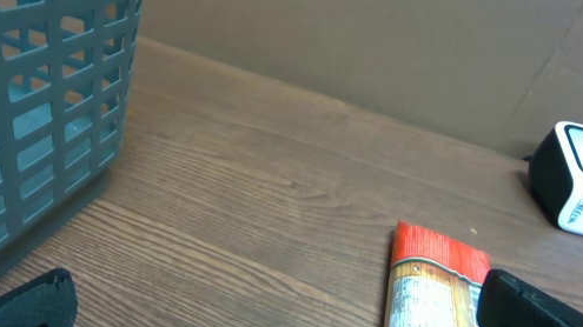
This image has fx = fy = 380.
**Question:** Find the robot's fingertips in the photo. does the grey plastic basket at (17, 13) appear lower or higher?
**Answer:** higher

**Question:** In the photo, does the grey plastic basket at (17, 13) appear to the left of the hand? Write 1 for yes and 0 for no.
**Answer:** 1

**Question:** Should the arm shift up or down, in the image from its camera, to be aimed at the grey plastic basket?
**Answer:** up

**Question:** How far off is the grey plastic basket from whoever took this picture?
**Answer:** 17.1 centimetres

